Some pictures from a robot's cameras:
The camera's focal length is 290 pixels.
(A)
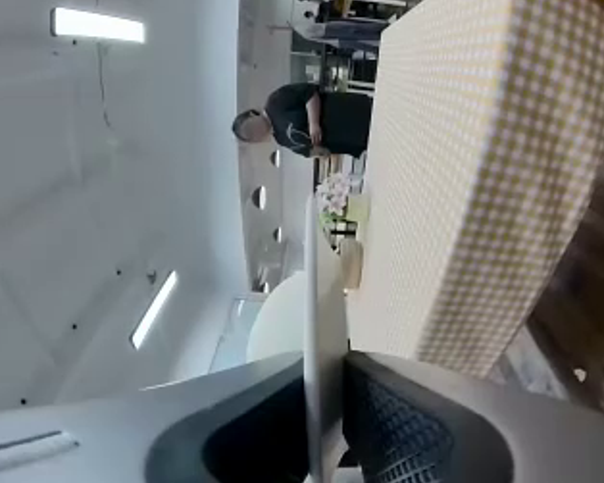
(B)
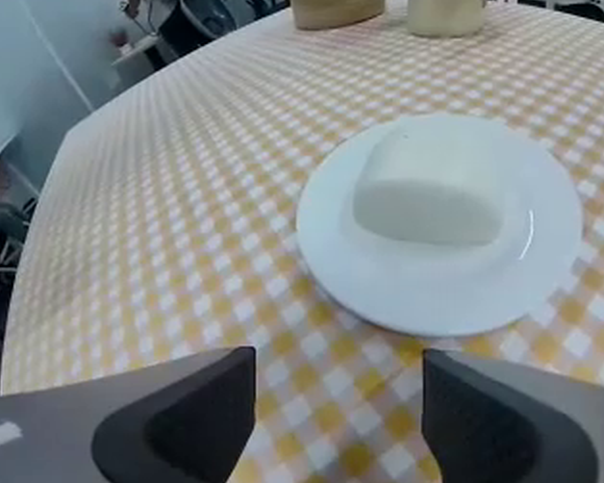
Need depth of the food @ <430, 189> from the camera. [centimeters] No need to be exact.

12

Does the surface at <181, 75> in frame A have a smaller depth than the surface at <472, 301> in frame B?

no

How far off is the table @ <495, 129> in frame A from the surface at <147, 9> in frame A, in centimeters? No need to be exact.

468

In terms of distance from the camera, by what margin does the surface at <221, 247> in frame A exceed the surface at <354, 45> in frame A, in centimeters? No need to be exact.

201

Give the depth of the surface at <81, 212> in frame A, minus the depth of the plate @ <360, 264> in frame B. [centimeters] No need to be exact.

288

